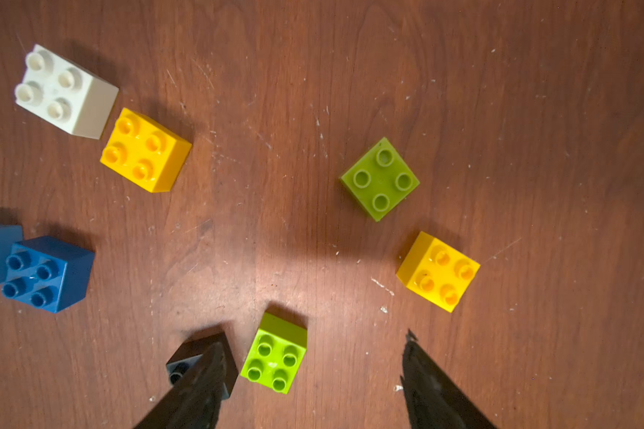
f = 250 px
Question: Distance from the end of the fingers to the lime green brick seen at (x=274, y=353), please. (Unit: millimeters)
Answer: Around 64 mm

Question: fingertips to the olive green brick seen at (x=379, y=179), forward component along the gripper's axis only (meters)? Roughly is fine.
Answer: Around 0.07 m

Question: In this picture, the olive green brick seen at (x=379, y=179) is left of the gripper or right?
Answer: Right

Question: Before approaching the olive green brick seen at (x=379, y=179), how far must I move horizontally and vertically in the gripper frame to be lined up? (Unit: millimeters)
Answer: Right: 31 mm; up: 45 mm

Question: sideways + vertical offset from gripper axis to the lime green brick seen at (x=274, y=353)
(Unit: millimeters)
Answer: Left: 28 mm; down: 44 mm

